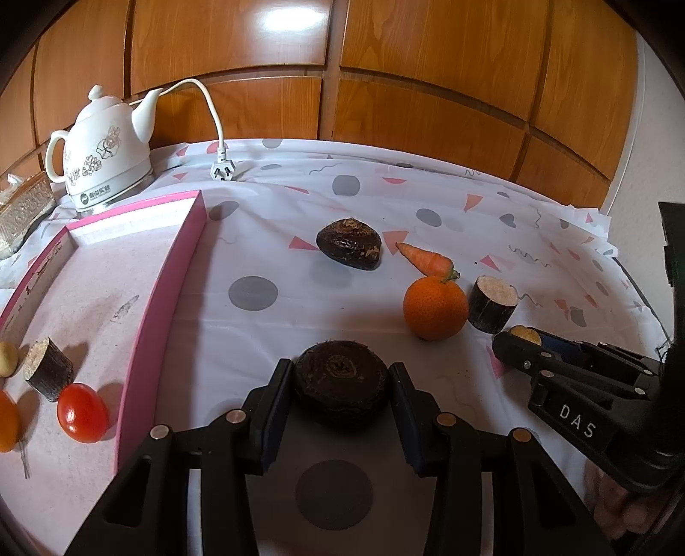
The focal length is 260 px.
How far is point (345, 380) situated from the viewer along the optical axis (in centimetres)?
10.4

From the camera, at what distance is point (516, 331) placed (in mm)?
147

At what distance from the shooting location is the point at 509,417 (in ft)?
0.379

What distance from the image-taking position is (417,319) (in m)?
0.140

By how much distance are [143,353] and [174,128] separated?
0.450m

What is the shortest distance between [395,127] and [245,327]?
404mm

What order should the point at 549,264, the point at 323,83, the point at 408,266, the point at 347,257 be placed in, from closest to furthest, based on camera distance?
the point at 347,257 → the point at 408,266 → the point at 549,264 → the point at 323,83

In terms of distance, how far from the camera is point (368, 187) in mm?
279

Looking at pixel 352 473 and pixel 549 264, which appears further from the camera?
pixel 549 264

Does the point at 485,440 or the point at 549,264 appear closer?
the point at 485,440

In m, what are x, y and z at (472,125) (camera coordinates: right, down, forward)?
(0.236, -0.309, 0.351)

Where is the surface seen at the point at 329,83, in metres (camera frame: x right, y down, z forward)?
(-0.018, -0.341, 0.315)

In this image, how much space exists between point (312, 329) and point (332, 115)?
38.0 cm

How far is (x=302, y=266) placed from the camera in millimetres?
182

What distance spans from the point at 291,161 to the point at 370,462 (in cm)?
38.3

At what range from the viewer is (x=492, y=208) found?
30.0cm

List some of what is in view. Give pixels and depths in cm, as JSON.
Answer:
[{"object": "dark round root", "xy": [341, 383], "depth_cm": 10.3}, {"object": "pink tray", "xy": [141, 341], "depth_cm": 9.0}, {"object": "tabletop", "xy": [299, 317], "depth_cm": 15.0}]

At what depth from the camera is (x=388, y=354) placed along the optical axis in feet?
0.461
